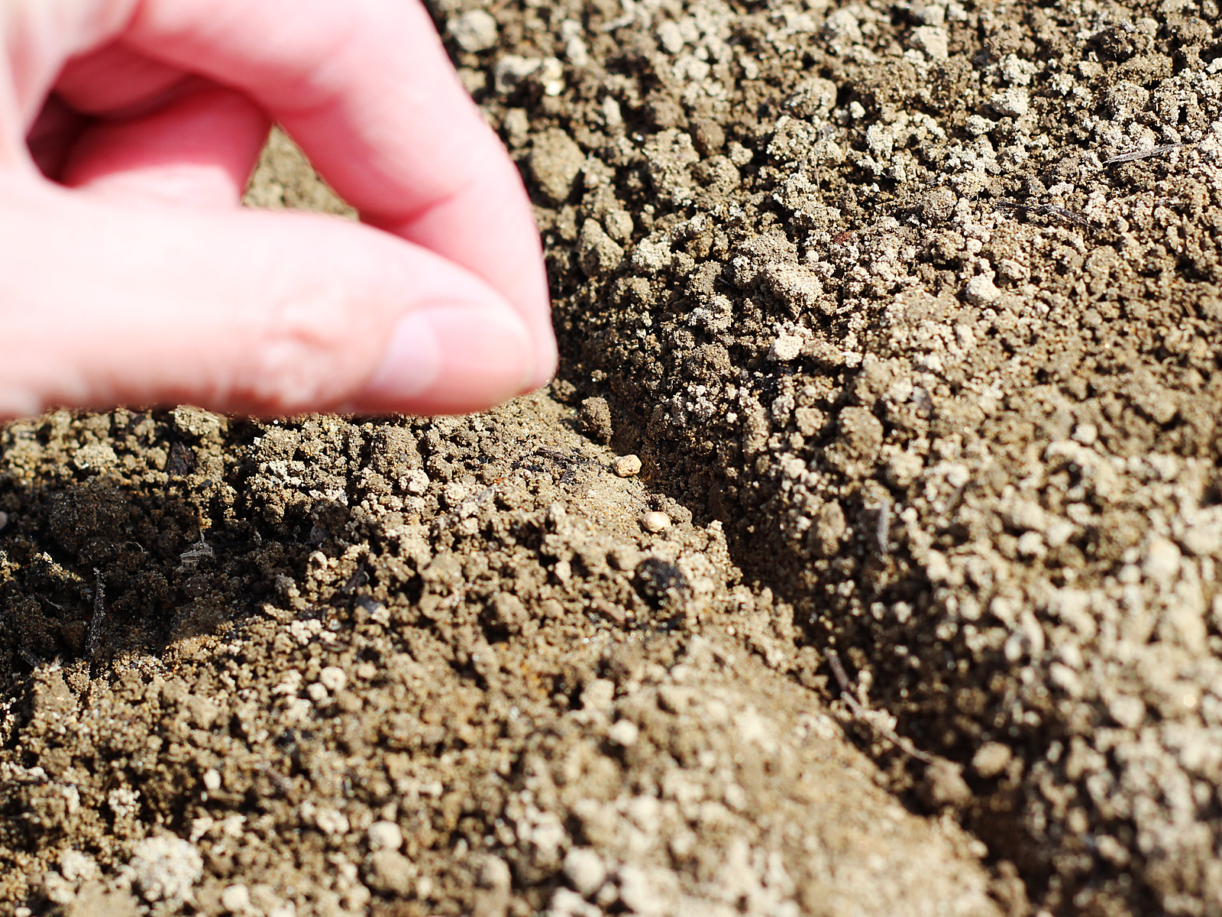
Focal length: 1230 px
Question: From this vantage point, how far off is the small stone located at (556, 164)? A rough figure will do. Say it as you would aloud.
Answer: Seventeen centimetres

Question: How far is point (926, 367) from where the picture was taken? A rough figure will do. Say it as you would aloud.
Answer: Thirteen centimetres

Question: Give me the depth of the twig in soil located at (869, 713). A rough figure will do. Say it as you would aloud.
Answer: Twelve centimetres

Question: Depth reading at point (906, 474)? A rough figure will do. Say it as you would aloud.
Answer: Twelve centimetres

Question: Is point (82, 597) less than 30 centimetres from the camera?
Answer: Yes

